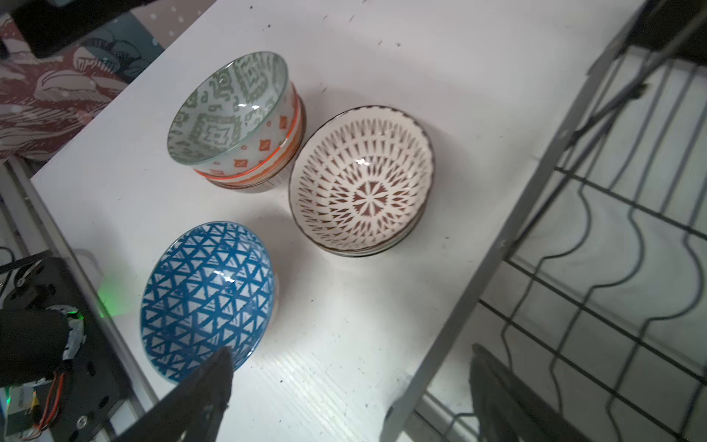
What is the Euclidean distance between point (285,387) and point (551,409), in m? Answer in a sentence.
The vector from point (285,387) to point (551,409) has a length of 0.209 m.

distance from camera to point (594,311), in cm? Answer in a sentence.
In camera coordinates, point (594,311) has a depth of 18.2 cm.

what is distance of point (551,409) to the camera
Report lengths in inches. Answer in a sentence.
The camera is separated from point (551,409) by 2.6 in.

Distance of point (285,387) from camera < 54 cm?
yep

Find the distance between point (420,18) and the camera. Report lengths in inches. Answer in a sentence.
The distance from the camera to point (420,18) is 12.7 in.

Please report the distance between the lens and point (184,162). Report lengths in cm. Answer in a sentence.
The camera is separated from point (184,162) by 19.2 cm.

